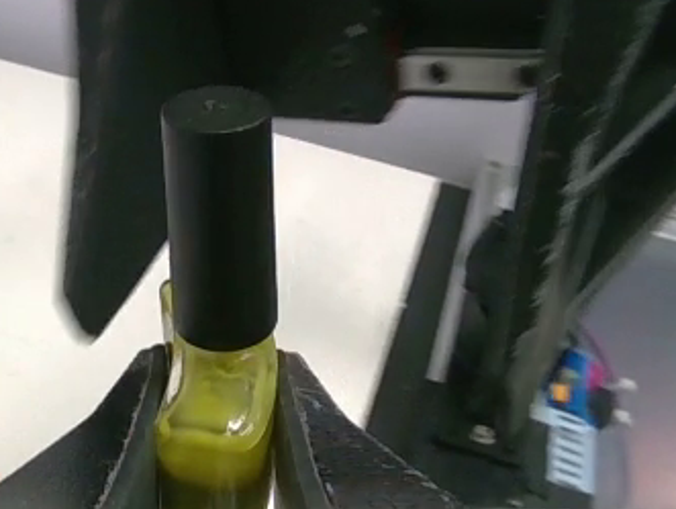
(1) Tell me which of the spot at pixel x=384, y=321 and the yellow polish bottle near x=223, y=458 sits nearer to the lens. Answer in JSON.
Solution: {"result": "yellow polish bottle near x=223, y=458"}
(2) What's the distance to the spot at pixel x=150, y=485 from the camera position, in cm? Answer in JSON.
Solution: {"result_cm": 8.4}
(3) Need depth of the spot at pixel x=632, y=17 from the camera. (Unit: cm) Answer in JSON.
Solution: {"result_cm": 11.9}
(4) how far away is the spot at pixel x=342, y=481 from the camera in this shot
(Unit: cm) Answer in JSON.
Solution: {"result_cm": 8.8}
